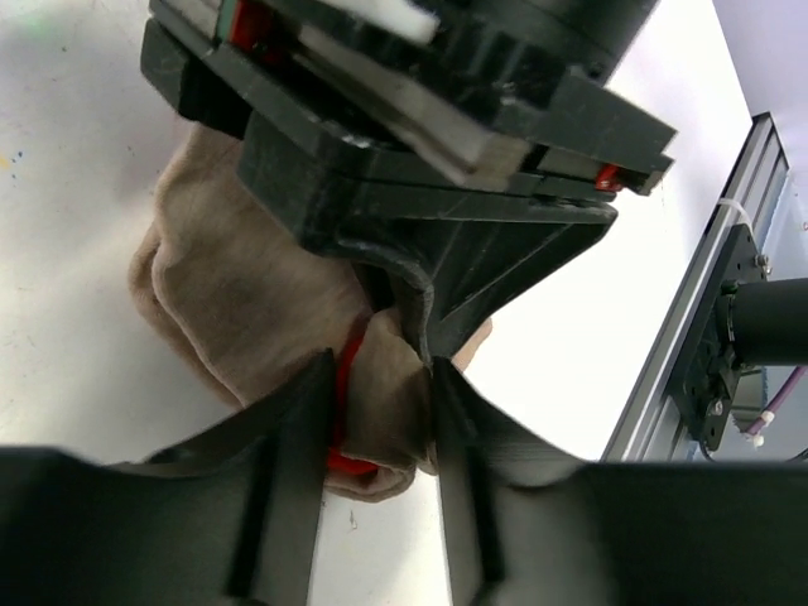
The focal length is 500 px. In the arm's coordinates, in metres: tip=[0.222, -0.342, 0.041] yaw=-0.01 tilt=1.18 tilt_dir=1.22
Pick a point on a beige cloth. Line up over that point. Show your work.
Beige cloth: pixel (222, 283)
Going straight down, the gripper lands at: (382, 364)
Gap right in the image ~ -0.045 m
Gap up in the image ~ 0.021 m
Image right, in the arm's axes = (cos(yaw), sin(yaw)) = (cos(-0.01), sin(-0.01)) = (1.000, -0.010)
Image up, in the arm's axes = (-sin(yaw), cos(yaw)) = (0.010, 1.000)
Move = gap right * image right + gap up * image up = -0.045 * (1.000, -0.010) + 0.021 * (0.010, 1.000) = (-0.045, 0.021) m
New position = tip + move = (0.222, -0.342) + (-0.045, 0.021) = (0.177, -0.321) m
Distance to move = sqrt((-0.045)**2 + 0.021**2) = 0.050 m
Already lined up (within 0.02 m)? 0.050 >= 0.02, so no
